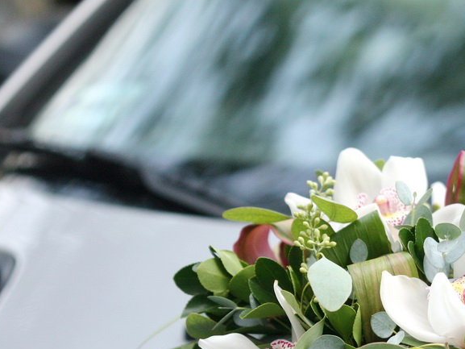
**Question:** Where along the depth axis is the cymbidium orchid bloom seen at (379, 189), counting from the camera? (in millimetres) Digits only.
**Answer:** 1038

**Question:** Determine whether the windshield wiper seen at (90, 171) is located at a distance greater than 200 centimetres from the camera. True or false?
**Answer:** false

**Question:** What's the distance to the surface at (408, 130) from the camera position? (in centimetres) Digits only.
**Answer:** 139.9

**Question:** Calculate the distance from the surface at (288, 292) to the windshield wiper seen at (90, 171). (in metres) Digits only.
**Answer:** 0.462

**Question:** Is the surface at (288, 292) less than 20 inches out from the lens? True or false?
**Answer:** false

